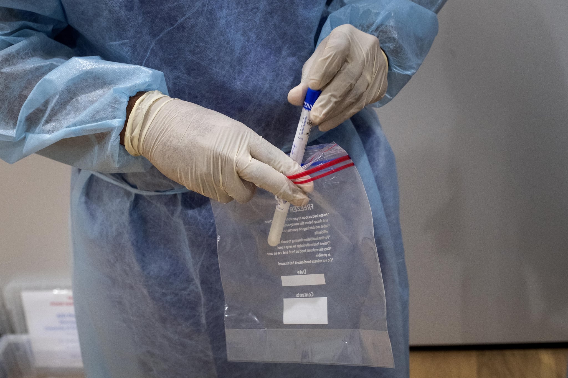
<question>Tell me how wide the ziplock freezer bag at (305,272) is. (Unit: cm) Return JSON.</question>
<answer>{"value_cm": 14.9}</answer>
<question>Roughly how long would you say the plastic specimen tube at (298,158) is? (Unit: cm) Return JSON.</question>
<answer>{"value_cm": 14.3}</answer>
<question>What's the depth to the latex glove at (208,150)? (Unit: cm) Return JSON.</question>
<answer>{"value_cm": 46.1}</answer>
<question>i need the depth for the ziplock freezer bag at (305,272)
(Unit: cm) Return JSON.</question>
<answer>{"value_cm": 49.7}</answer>
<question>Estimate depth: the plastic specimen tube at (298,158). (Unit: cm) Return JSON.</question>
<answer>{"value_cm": 48.2}</answer>
